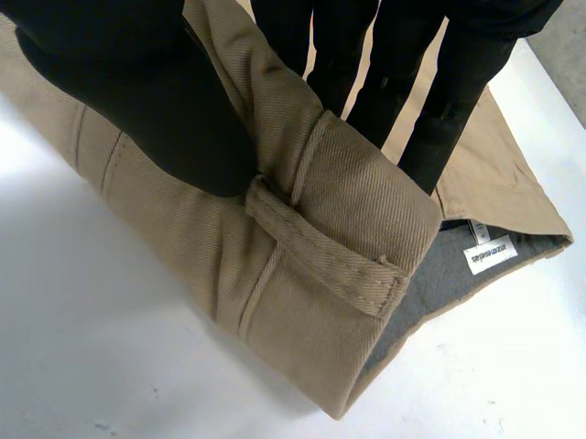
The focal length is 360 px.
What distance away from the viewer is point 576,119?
0.582 metres

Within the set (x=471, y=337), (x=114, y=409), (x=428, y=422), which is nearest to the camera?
(x=114, y=409)

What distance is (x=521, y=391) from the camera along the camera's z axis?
0.214m

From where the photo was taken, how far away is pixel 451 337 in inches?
7.87

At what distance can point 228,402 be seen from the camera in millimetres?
124

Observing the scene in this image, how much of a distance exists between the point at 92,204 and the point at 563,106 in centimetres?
69.1

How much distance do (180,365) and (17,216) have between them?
7.1cm

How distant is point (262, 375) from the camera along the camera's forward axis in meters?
0.134

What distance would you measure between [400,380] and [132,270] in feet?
0.423

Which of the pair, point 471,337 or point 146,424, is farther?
point 471,337

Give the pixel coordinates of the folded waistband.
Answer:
[301,211]

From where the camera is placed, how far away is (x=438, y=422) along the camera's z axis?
171 millimetres

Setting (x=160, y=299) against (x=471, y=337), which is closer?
(x=160, y=299)

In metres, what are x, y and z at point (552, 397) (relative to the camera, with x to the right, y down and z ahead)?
(0.168, 0.116, 0.229)

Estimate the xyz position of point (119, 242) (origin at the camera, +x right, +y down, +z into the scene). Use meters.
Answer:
(-0.060, 0.009, 0.126)

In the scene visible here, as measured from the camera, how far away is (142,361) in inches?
4.54

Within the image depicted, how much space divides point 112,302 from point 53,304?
0.053ft

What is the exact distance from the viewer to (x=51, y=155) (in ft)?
0.413
